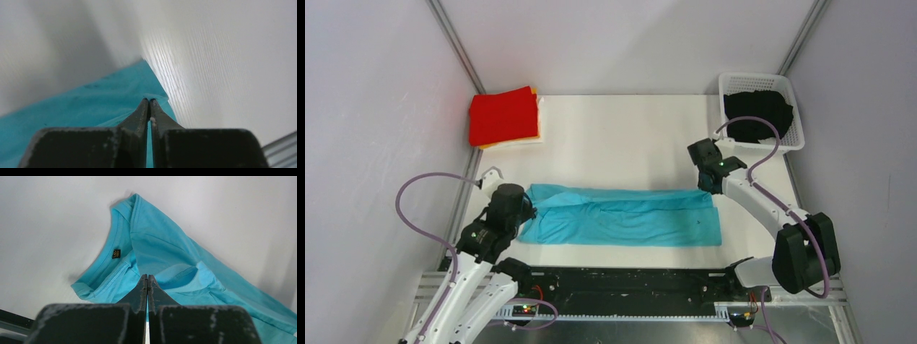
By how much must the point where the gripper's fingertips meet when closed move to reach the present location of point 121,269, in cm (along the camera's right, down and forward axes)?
(-4.7, -0.3, 11.1)

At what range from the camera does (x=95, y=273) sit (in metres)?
0.263

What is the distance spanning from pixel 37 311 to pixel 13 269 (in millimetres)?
74

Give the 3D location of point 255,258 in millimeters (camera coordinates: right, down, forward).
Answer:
(285, -5, 403)

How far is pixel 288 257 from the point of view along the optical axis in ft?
1.487

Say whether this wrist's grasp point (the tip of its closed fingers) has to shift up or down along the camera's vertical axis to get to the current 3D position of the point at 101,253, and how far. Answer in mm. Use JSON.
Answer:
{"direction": "up", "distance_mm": 32}

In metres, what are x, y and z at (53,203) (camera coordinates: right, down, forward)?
(-0.157, -0.093, 0.246)

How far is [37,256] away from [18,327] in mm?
112

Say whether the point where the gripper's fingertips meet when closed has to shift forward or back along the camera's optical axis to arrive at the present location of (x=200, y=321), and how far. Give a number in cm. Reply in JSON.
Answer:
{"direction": "back", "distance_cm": 11.7}

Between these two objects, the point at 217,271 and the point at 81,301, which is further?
the point at 217,271

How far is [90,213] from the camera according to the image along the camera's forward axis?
26.4 cm

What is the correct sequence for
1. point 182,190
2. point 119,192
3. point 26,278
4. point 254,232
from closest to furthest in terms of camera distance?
point 26,278 → point 119,192 → point 182,190 → point 254,232

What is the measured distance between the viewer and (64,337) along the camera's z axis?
3.1cm

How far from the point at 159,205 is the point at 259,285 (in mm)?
347

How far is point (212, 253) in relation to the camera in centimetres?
35.5

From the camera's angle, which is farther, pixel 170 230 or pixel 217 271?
pixel 217 271

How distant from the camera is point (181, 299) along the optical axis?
32.1cm

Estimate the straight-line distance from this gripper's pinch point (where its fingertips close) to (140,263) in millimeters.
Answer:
105

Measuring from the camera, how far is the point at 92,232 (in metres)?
0.265

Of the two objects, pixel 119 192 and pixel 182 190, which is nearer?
pixel 119 192

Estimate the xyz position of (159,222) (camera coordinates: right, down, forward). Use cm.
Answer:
(2.0, -7.2, 28.9)

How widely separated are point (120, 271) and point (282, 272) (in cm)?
48.4

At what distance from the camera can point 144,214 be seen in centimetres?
28.2

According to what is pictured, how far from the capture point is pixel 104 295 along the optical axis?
9.67 inches

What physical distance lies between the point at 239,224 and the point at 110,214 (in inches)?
12.68

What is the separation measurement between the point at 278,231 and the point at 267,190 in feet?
0.401

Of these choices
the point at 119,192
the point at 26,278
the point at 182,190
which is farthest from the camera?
the point at 182,190
